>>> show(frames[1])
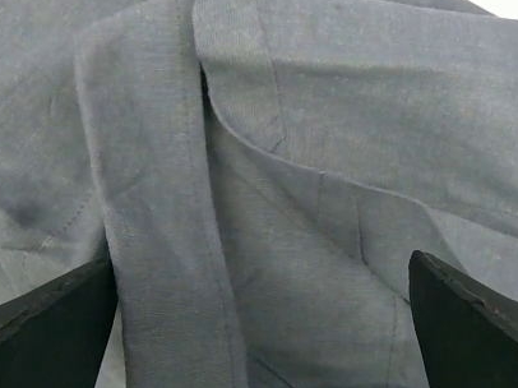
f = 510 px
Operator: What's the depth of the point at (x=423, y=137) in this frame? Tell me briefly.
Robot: Depth: 7.0 inches.
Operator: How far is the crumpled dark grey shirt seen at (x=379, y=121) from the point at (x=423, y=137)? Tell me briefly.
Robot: Somewhere around 0.7 inches.
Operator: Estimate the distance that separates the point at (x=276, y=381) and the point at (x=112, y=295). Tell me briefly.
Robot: Roughly 2.9 inches in a straight line.
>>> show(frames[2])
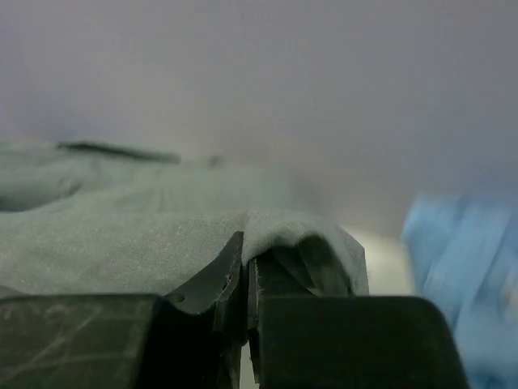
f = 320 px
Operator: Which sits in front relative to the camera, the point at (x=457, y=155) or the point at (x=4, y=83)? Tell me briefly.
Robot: It's the point at (x=457, y=155).
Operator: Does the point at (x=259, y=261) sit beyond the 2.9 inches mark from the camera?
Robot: yes
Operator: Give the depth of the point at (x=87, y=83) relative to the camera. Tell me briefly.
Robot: It's roughly 21.8 inches from the lens.
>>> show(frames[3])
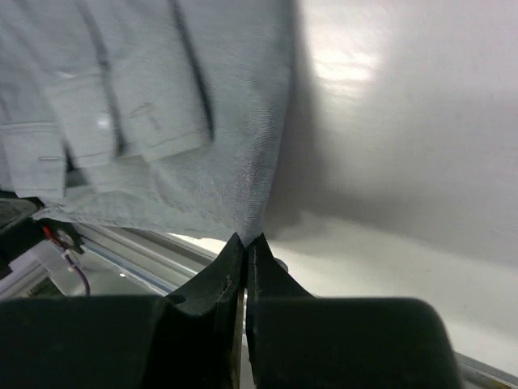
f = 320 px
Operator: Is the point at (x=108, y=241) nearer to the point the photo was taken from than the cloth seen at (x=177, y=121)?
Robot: no
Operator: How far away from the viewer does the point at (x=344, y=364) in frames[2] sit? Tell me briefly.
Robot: 1.2 inches.
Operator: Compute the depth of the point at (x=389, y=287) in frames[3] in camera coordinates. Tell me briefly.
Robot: About 6.2 inches.
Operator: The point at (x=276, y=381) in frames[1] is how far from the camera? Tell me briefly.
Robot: 7.2 inches or so.
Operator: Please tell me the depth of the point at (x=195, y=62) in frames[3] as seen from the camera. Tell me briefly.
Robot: Roughly 5.2 inches.
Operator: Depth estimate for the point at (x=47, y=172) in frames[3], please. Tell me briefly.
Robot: 8.8 inches from the camera.
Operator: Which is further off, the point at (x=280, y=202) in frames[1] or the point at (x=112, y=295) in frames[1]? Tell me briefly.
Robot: The point at (x=280, y=202) in frames[1], I'd say.
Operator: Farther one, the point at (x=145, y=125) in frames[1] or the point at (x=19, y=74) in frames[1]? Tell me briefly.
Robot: The point at (x=19, y=74) in frames[1] is further away.
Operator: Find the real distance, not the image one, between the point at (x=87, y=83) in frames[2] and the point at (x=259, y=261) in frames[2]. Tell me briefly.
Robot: About 23.1 inches.
